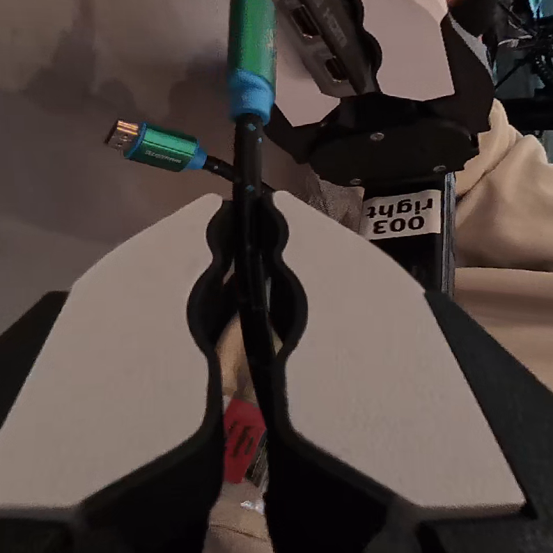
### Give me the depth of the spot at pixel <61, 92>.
approx. 0.259 m

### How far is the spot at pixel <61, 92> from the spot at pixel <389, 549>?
approx. 0.258 m

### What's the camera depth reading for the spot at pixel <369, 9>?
approx. 0.175 m

